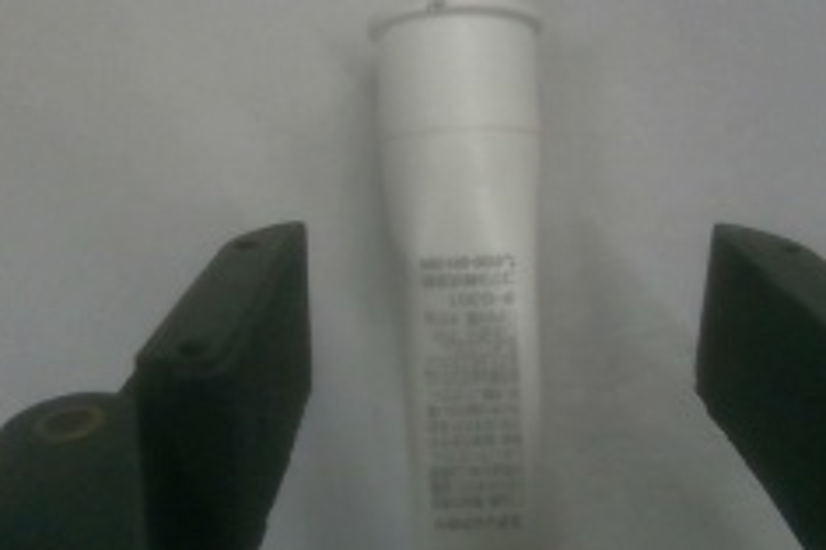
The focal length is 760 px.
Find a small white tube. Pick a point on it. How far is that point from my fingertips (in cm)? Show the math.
Where the fingertips would meet: pixel (496, 268), depth ≈ 11.2 cm
Small white tube: pixel (460, 313), depth ≈ 10.8 cm
Forward = object depth - fingertip depth = 10.8 - 11.2 = -0.4 cm
Right of the fingertips ≈ -0.5 cm
Down from the fingertips ≈ 0.6 cm
Distance = √(forward² + right² + down²) = √((-0.4)² + (-0.5)² + 0.6²) = 0.9 cm
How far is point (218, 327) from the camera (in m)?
0.072
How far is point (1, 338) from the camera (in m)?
0.133
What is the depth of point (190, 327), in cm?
7.2
